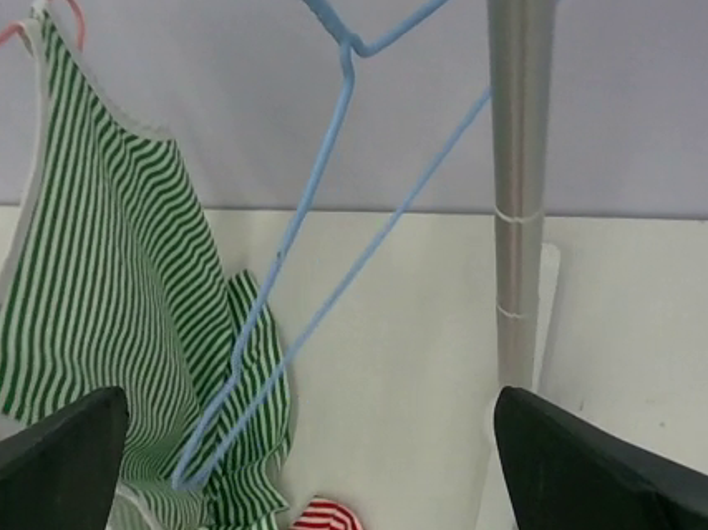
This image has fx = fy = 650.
Give the depth of the spot at pixel (368, 333) relative to the camera. I need it in millimeters. Leave out the unit. 652
Let me know the depth of the spot at pixel (22, 477). I need it in millimeters. Leave out the unit. 92
What distance separates the spot at pixel (73, 284) from the camera? I need it in millimeters. Leave out the unit. 379
distance camera the spot at pixel (705, 332)
I need it in millimeters. Leave out the unit. 592
Based on this photo, what's the distance between the spot at pixel (368, 333) and the spot at pixel (73, 284)? I need it in millimeters. Leave out the unit. 333
